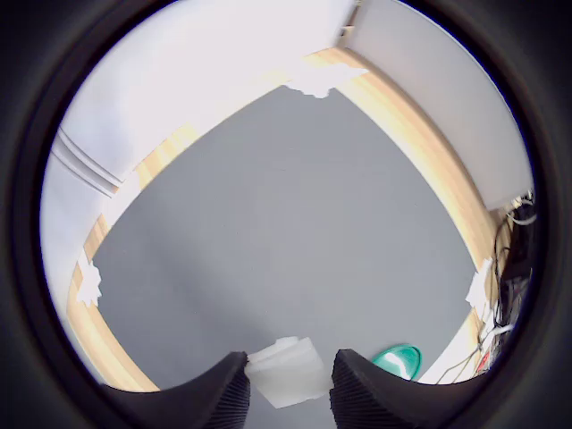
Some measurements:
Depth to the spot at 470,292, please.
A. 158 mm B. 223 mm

B. 223 mm

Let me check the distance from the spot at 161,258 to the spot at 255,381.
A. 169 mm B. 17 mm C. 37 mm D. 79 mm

A. 169 mm

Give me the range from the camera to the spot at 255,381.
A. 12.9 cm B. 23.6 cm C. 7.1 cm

C. 7.1 cm

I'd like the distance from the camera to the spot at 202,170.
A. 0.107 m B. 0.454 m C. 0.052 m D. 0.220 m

D. 0.220 m

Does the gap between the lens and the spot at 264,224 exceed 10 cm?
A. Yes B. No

A. Yes

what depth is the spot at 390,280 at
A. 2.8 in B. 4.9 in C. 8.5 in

C. 8.5 in

